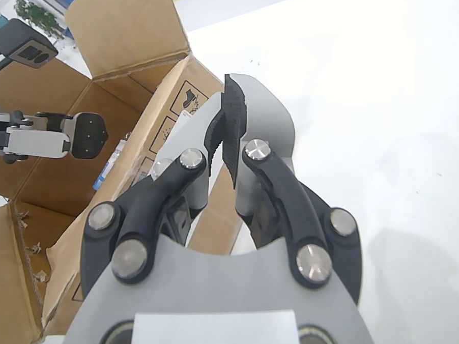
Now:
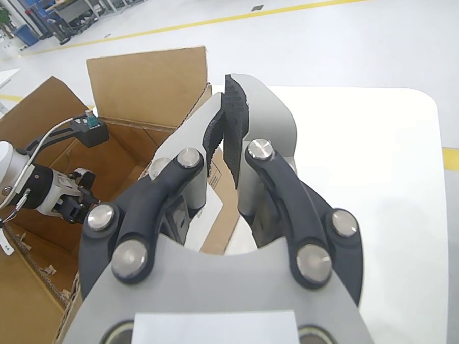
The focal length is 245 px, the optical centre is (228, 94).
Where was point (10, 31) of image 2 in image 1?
[60, 33]
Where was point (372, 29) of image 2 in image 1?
out of view
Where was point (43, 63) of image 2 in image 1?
hidden
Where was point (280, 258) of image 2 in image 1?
on the gripper
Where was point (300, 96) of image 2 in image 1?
out of view
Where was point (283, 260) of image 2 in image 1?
on the gripper
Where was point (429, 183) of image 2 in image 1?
out of view
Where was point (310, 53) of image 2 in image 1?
out of view
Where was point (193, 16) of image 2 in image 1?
out of view
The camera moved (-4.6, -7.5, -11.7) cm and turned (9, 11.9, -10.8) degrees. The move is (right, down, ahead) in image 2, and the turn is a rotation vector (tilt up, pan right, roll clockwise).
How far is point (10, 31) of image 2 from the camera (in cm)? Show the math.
Match in image 1: (60, 33)
Lens distortion: too large to triangulate
Depth by eye ≈ 514.6 cm
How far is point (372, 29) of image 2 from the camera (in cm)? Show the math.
Match in image 1: out of view, so can't triangulate
Depth by eye ≈ 160.9 cm
